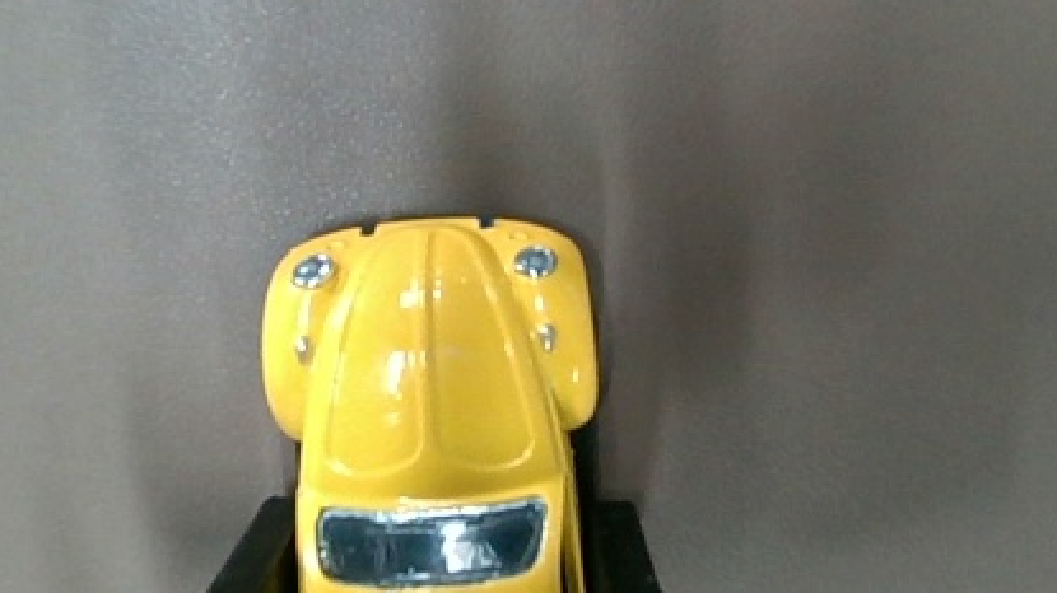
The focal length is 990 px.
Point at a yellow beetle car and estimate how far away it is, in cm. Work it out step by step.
Position in the image: (431, 352)
Opposite edges: (296, 505), (573, 495)
Apparent size = sqrt((573 - 296)^2 + (505 - 495)^2) = 277 px
Actual size ≈ 3.5 cm
Depth = focal length * actual size / apparent size = 990 * 3.5 / 277 = 12.5 cm
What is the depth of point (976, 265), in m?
0.150
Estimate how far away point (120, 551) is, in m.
0.156
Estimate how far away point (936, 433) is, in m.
0.154
